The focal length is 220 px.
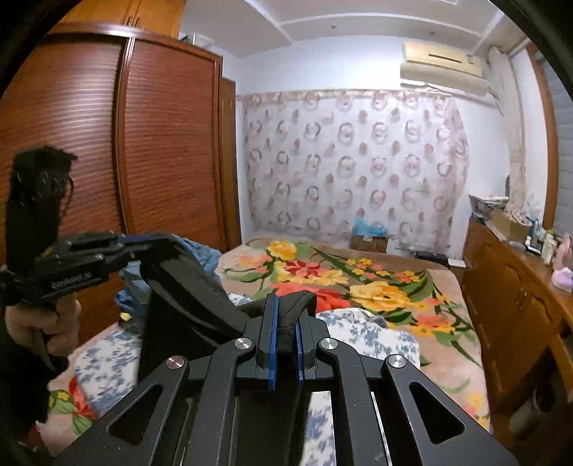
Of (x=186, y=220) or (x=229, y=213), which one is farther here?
(x=229, y=213)

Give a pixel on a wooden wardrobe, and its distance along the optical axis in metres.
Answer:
(143, 143), 0.805 metres

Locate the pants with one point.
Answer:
(188, 300)

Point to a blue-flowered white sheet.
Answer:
(365, 333)

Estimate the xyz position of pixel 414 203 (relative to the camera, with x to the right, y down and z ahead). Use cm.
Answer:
(117.2, -38.2, 173.6)

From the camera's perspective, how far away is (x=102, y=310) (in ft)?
2.372

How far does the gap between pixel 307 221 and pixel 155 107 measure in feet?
5.673

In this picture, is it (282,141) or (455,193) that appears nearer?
(455,193)

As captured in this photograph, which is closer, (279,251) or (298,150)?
(279,251)

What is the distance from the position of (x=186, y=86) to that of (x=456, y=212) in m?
2.293

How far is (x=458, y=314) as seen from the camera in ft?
2.595

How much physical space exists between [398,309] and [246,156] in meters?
2.065

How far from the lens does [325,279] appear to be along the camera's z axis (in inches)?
46.55

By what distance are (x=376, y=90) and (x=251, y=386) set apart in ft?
7.264

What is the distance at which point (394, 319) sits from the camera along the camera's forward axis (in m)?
0.837

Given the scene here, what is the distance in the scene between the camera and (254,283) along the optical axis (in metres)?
1.107

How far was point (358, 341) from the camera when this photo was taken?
0.432 metres

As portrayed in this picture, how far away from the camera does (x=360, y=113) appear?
1.662 meters

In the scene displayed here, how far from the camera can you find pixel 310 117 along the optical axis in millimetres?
1853

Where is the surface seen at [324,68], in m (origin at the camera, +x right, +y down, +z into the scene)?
(0.397, -1.711, 1.625)
